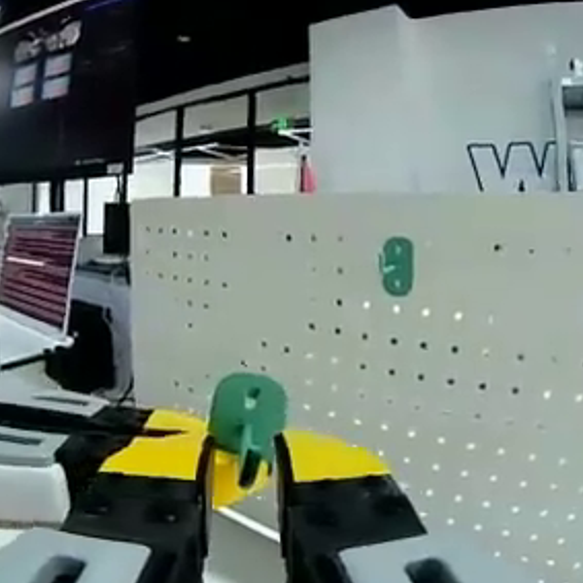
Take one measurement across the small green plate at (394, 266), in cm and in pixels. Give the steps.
Actual size ≈ 4.4 cm
Edge pixels: (396, 237), (396, 295)
Apparent size = 295 − 237 = 58 px
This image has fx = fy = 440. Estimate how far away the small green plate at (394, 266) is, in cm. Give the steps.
Depth = focal length × actual size ÷ apparent size = 440 × 4.4 ÷ 58 = 33.4 cm
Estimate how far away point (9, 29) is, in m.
0.77
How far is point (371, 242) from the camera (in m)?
0.33
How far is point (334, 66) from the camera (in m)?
2.93
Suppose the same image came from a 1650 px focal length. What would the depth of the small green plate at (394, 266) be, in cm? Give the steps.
Depth = focal length × actual size ÷ apparent size = 1650 × 4.4 ÷ 58 = 125.2 cm
